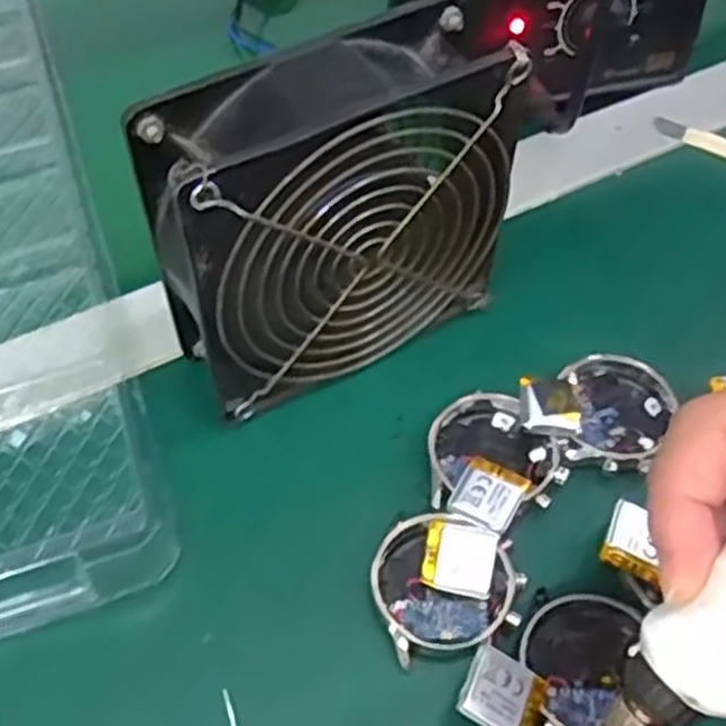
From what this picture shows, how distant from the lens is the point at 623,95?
44.8cm

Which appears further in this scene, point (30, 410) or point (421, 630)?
point (30, 410)

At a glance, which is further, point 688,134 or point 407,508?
point 688,134

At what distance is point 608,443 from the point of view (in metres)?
0.31

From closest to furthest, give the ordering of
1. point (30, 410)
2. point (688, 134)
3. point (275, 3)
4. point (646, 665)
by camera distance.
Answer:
point (646, 665) < point (30, 410) < point (688, 134) < point (275, 3)

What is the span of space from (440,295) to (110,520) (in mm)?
146

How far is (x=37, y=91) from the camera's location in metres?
0.43

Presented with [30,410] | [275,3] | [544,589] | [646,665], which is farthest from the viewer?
[275,3]

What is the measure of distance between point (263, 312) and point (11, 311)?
13.7 centimetres

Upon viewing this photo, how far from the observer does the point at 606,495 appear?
0.998 feet

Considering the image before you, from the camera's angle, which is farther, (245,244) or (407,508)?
(407,508)

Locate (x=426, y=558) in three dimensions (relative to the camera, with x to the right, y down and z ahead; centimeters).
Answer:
(2.1, 6.5, 28.2)

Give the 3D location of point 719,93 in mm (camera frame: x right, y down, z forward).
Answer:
(190, -144, 466)

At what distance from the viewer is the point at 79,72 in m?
0.57

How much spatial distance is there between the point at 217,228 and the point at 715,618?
0.16 metres

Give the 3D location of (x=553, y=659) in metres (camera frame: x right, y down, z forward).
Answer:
(0.061, 0.094, 0.271)

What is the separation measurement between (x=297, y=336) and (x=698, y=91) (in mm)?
288

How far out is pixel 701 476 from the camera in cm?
19.3

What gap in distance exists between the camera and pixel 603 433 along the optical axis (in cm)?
31.7

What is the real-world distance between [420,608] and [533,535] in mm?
47

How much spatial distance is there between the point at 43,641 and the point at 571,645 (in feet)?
0.58

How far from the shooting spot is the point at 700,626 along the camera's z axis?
188 millimetres

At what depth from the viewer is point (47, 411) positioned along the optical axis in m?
0.32
